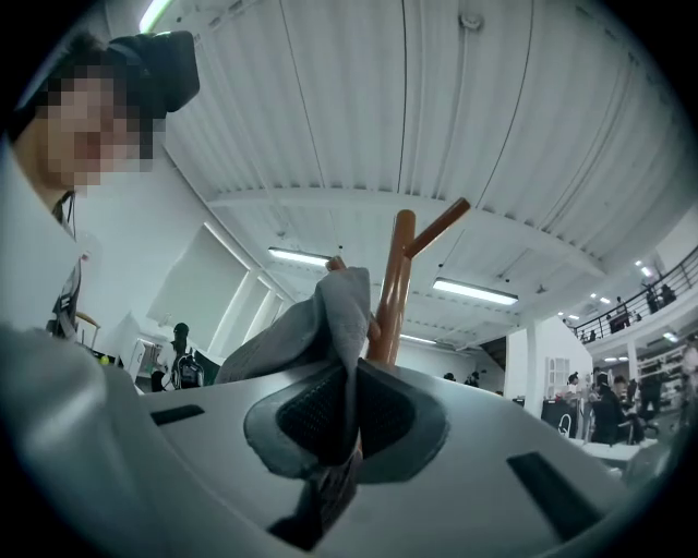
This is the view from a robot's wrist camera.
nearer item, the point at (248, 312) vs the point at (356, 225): The point at (356, 225)
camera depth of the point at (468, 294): 5.8 ft
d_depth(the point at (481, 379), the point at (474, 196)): 9.2 ft
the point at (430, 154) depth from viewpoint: 3.3 ft
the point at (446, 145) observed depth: 2.9 ft
